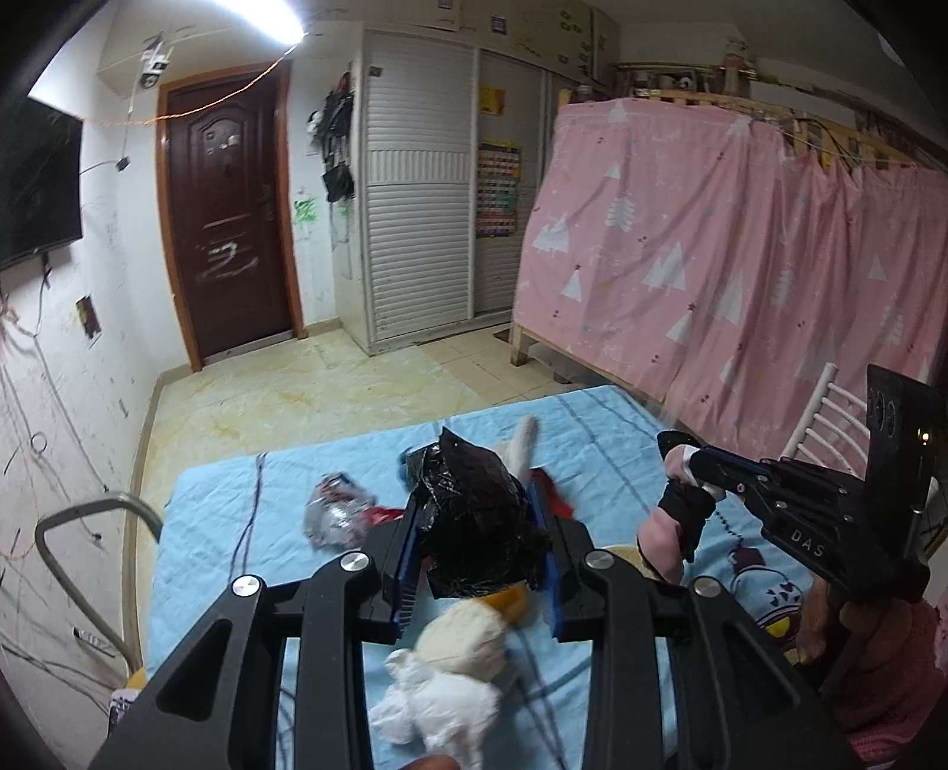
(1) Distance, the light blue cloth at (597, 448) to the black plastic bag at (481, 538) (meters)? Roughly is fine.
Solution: 0.32
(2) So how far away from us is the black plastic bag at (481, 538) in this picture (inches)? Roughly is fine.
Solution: 4
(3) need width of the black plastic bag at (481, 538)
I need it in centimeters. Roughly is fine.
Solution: 3
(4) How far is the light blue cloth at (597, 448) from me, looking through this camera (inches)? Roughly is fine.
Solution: 15
